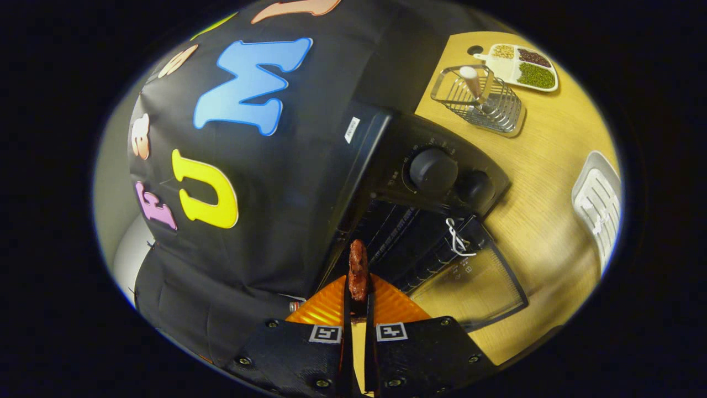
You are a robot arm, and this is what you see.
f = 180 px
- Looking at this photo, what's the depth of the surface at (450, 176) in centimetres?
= 11.9
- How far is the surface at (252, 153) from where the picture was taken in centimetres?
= 41.1
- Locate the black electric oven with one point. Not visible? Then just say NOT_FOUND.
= (409, 182)
